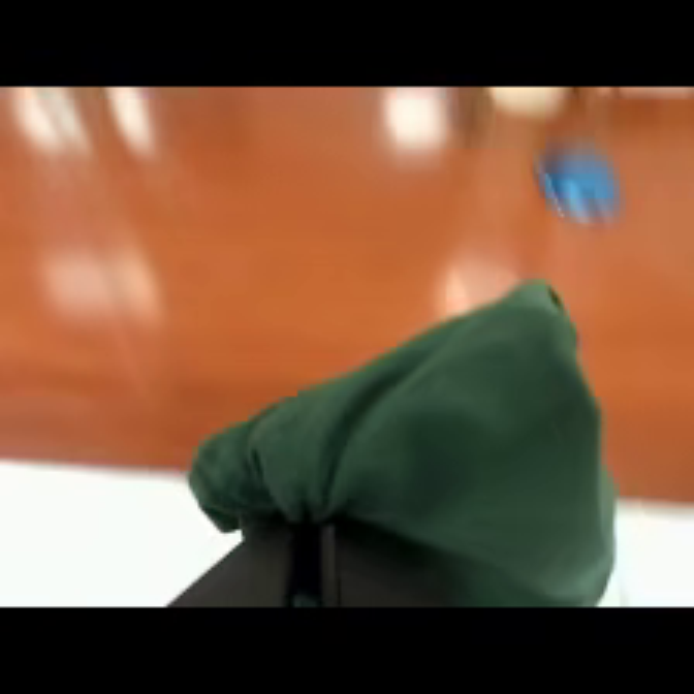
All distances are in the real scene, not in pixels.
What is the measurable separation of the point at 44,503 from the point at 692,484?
26.10 inches

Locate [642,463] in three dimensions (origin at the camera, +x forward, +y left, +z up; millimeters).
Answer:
(747, -358, -82)

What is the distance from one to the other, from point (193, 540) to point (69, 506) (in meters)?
0.13

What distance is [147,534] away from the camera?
0.70m

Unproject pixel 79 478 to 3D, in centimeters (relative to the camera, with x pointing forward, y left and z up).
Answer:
(73.9, 23.1, -9.7)

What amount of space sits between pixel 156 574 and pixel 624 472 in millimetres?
486

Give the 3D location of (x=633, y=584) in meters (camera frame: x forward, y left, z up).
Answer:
(0.663, -0.309, -0.185)

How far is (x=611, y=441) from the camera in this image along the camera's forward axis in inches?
29.87

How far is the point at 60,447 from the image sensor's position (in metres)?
0.76

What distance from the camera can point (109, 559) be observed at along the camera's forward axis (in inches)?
27.01

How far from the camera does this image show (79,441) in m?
0.76

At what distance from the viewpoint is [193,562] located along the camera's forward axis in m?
0.68

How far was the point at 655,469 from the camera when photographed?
0.74m

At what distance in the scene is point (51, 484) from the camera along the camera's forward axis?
734mm

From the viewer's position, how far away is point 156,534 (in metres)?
0.70
